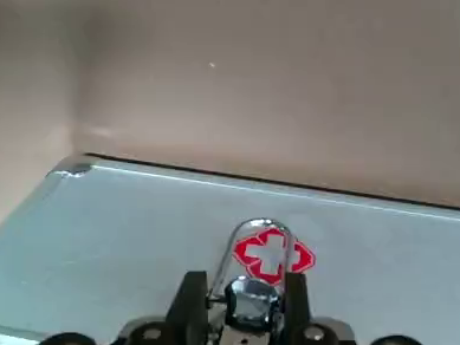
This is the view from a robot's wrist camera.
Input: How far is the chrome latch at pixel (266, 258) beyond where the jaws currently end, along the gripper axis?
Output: About 1.3 inches.
